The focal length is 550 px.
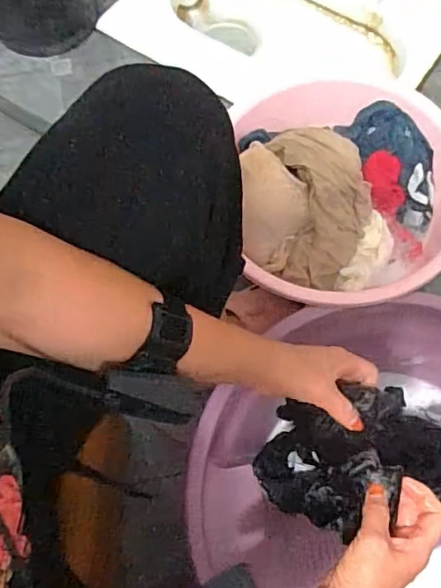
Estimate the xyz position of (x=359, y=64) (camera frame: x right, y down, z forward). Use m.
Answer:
(0.283, -0.451, 1.088)

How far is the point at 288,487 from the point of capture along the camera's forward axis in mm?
589

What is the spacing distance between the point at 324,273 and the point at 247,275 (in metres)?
0.12

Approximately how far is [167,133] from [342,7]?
30.71 inches

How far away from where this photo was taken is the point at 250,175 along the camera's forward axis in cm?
67.8

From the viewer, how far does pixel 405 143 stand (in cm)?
78.4

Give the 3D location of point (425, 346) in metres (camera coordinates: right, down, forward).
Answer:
(0.284, 0.073, 0.712)

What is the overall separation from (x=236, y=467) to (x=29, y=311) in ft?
1.14

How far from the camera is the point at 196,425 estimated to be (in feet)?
2.11

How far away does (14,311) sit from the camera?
1.224 ft

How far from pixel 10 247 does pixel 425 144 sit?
62.5 centimetres

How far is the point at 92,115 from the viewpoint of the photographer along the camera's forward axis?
457 millimetres

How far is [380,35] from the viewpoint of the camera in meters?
1.05

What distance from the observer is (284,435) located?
657 millimetres

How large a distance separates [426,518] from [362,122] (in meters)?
0.58

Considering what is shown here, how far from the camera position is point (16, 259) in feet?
1.21

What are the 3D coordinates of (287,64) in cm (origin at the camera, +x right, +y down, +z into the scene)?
(14.8, -46.8, 115.4)
